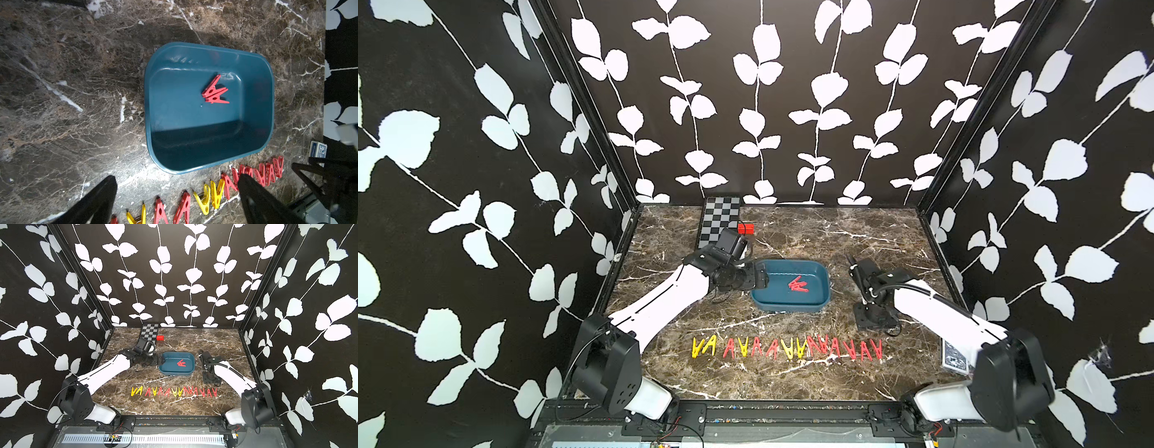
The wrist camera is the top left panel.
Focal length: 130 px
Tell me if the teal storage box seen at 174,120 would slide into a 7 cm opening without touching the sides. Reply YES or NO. NO
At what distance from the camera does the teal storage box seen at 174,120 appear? 23.1 cm
